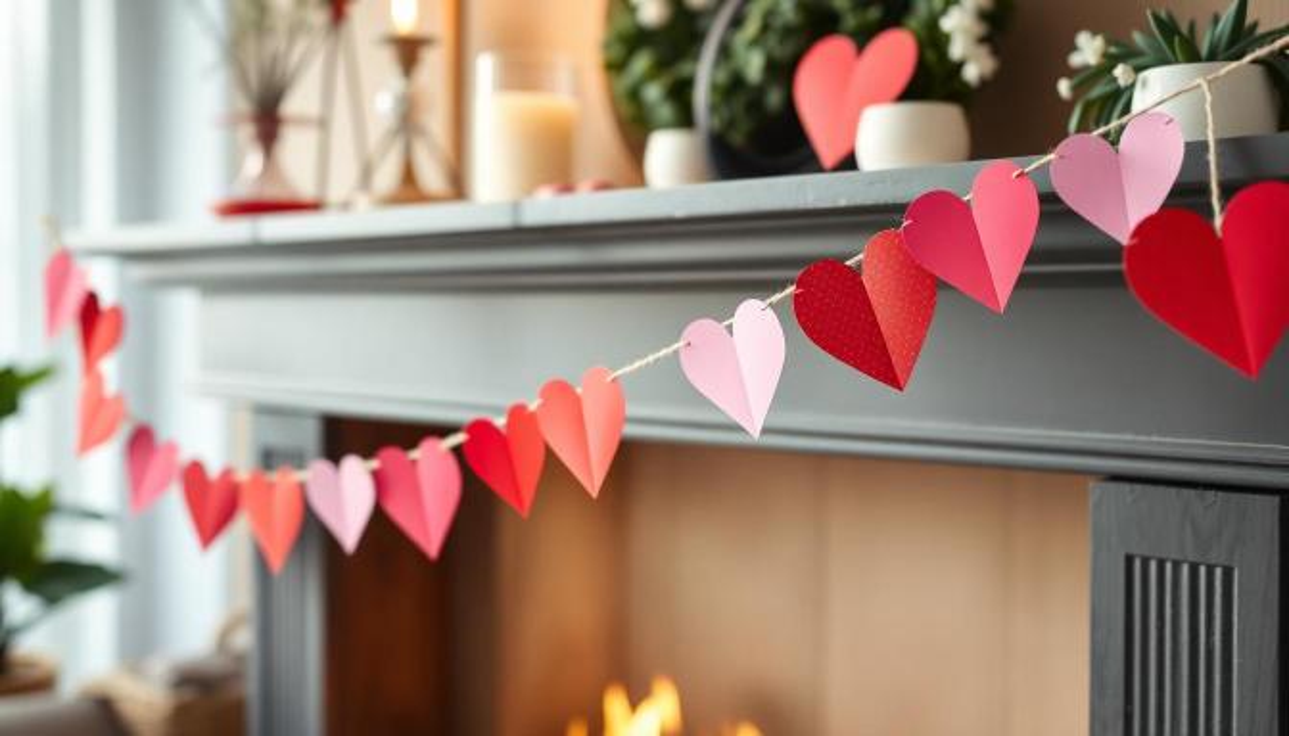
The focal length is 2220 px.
<question>Is it more than 400 cm from the camera to the glass candle holder located at [522, 125]?</question>
<answer>No</answer>
<question>I'd like the distance from the camera to the white ceramic pot located at [1228, 98].</question>
<answer>Roughly 146 cm from the viewpoint.</answer>
<question>For the metal candlestick holder located at [407, 129] and the pink paper heart located at [977, 232], which is farther from the camera?</question>
<answer>The metal candlestick holder is further.</answer>
